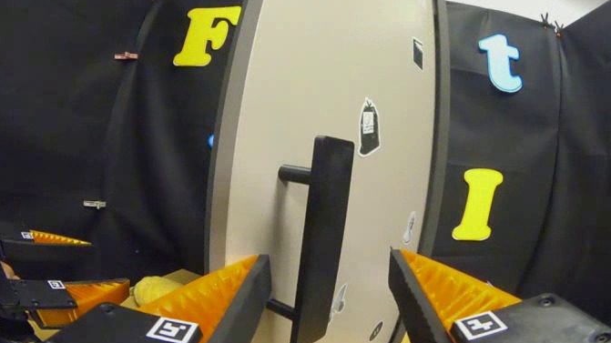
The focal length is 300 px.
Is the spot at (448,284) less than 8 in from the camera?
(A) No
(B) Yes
B

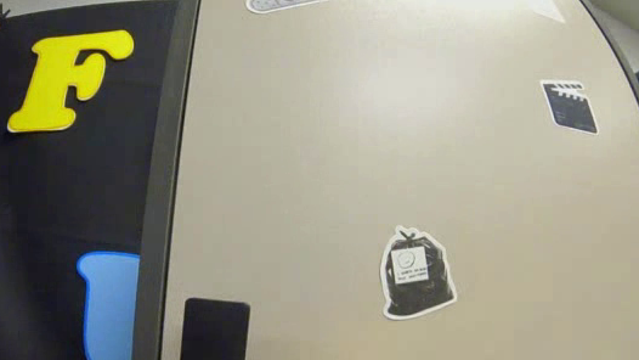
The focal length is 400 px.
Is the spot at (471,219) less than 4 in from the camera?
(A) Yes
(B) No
B

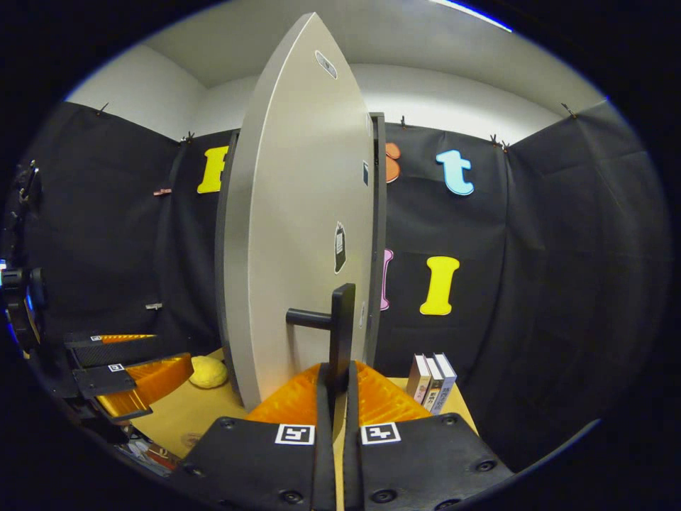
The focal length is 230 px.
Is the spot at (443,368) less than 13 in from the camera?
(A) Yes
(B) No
B

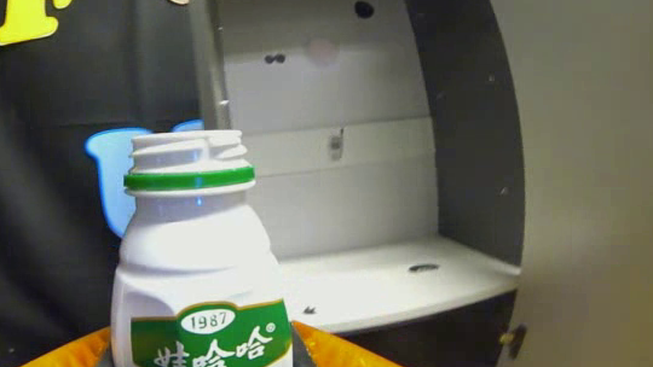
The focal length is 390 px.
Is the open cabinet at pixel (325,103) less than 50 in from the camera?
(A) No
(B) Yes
B

